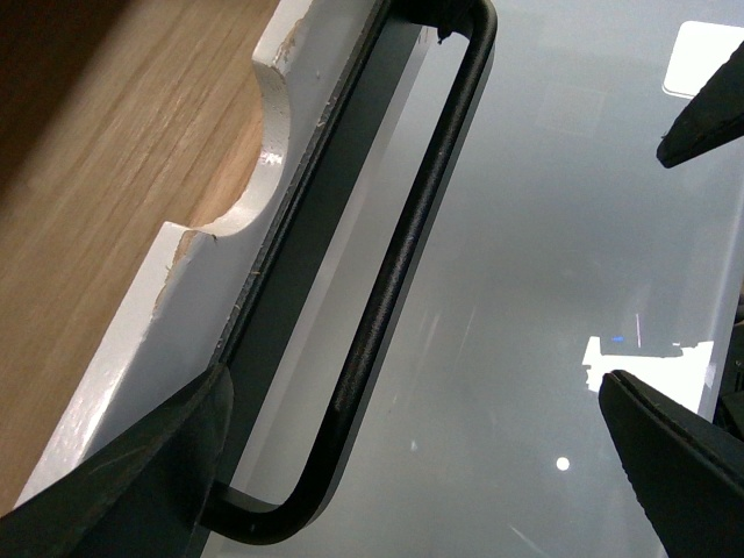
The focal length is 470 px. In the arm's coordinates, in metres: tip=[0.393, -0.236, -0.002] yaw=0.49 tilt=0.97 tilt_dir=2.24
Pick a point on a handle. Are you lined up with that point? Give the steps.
Handle: at (408, 255)
Where the gripper would land if it went straight down: (460, 453)
Error right in the image ≈ -0.001 m
Error up in the image ≈ 0.032 m
Image right, in the arm's axes = (cos(yaw), sin(yaw)) = (cos(0.49), sin(0.49)) = (0.882, 0.471)
Image up, in the arm's axes = (-sin(yaw), cos(yaw)) = (-0.471, 0.882)
Move = error right × image right + error up × image up = -0.001 × (0.882, 0.471) + 0.032 × (-0.471, 0.882) = (-0.016, 0.028) m
Target = tip + move = (0.393, -0.236) + (-0.016, 0.028) = (0.377, -0.208) m
Distance to move = √((-0.016)² + 0.028²) = 0.032 m
Lined up (within 0.02 m)? 0.032 ≥ 0.02, so no
